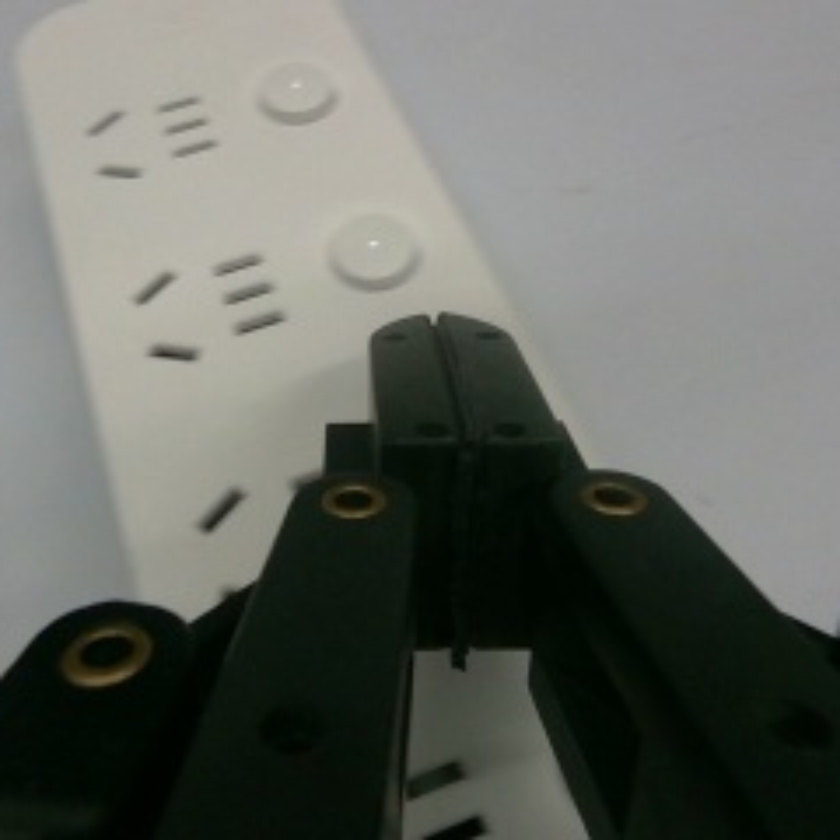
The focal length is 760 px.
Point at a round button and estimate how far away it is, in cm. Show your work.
Location: (372, 250)
Opposite edges: (330, 252), (418, 252)
Apparent size = 418 - 330 = 88 px
Physical size ≈ 1.5 cm
Distance from the camera = focal length · physical size / apparent size = 760 · 1.5 / 88 = 13.0 cm
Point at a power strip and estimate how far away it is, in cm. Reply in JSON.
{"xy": [166, 211], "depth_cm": 14.1}
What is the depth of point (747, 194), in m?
0.18
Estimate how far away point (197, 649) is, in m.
0.06
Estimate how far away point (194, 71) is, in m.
0.16
